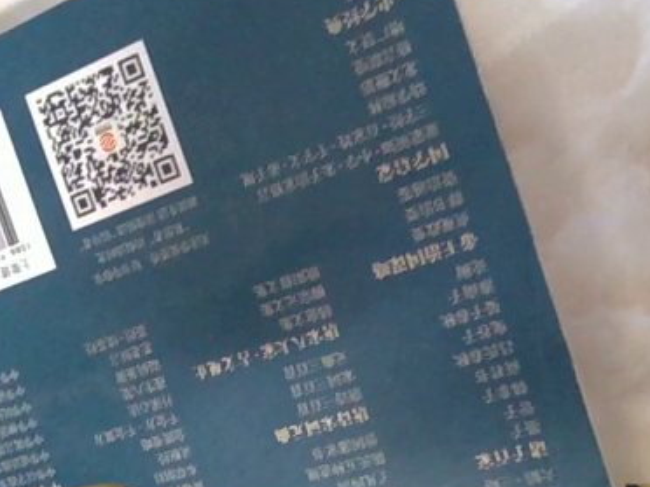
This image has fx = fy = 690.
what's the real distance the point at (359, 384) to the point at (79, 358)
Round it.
Close to 5 centimeters.

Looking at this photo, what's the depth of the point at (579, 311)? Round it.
That's 11 centimeters.

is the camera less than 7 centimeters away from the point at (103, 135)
Nope.

